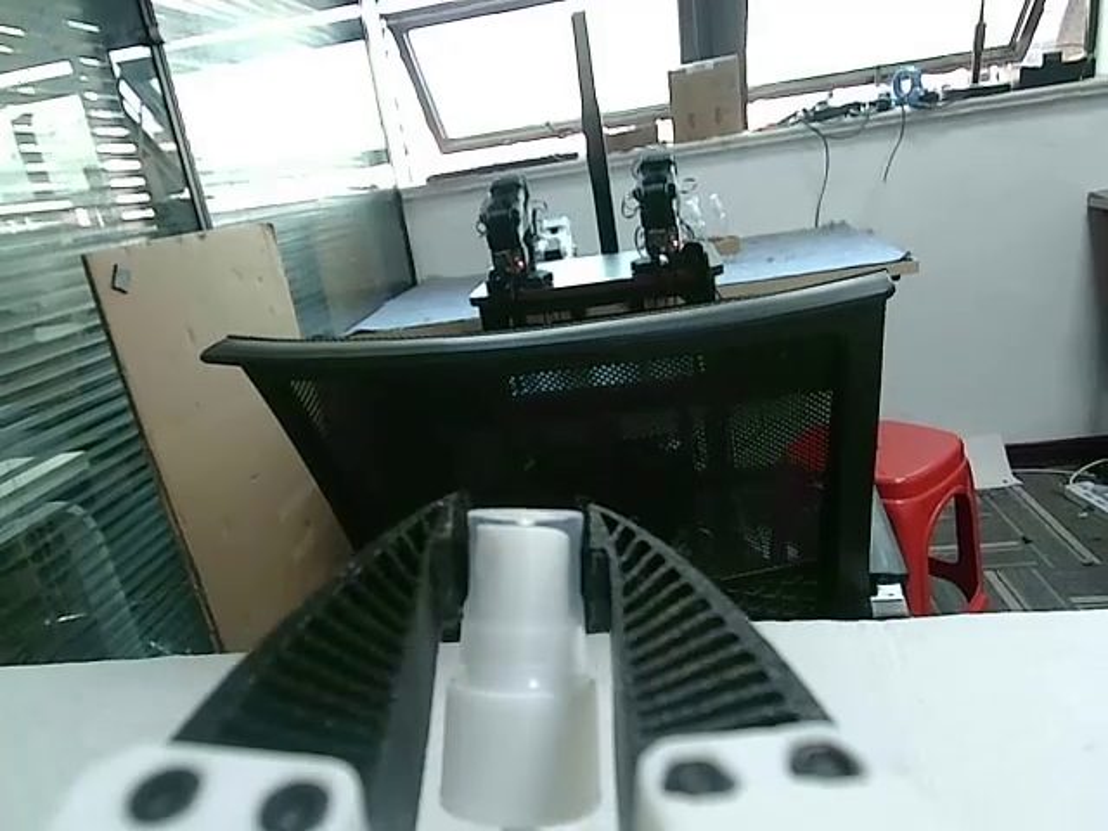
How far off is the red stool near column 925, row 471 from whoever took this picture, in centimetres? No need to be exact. approx. 139 cm
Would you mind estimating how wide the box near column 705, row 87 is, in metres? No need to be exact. approx. 0.18 m
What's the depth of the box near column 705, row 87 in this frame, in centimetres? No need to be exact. approx. 204 cm
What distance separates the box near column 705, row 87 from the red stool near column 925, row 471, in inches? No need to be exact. approx. 47 in
